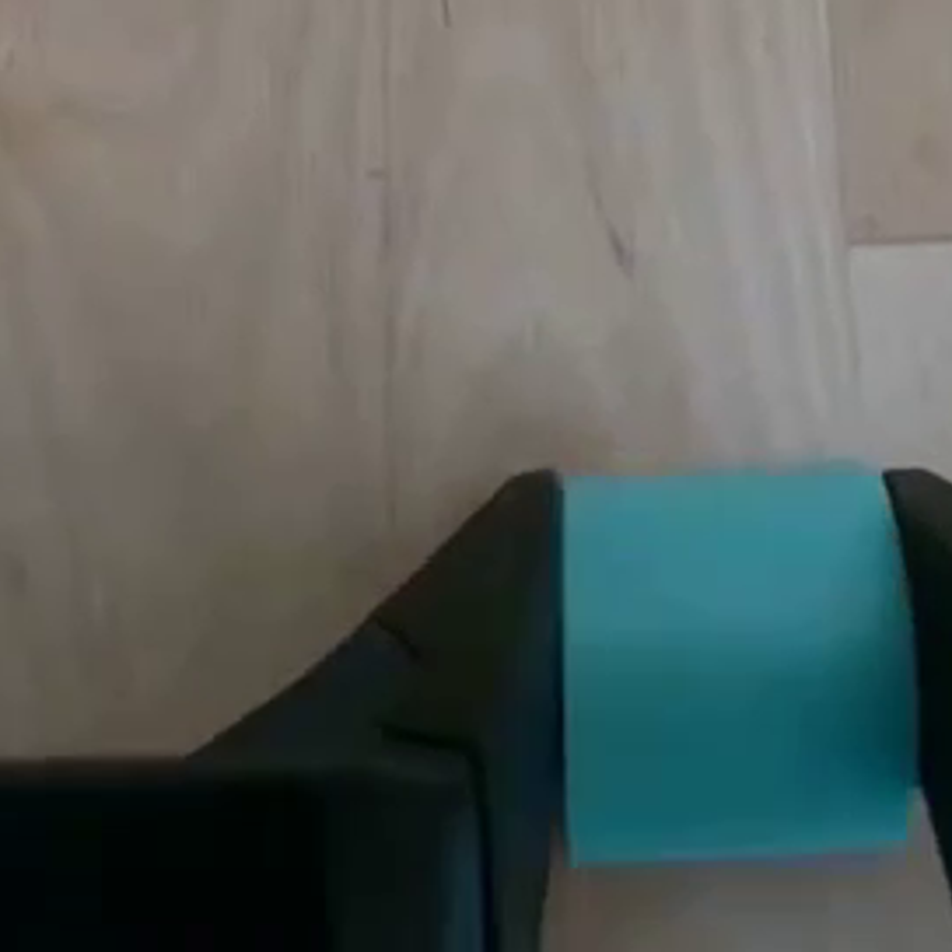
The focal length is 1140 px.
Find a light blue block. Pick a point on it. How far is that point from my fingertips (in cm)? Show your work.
Where the fingertips would meet: pixel (719, 523), depth ≈ 10.9 cm
Light blue block: pixel (740, 659), depth ≈ 8.9 cm
Forward = object depth - fingertip depth = 8.9 - 10.9 = -2.0 cm
Right of the fingertips ≈ 0.0 cm
Down from the fingertips ≈ 0.7 cm
Total distance = √(forward² + right² + down²) = √((-2.0)² + 0.0² + 0.7²) = 2.1 cm
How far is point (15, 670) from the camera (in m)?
0.10
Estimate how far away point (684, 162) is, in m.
0.11
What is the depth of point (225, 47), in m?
0.10
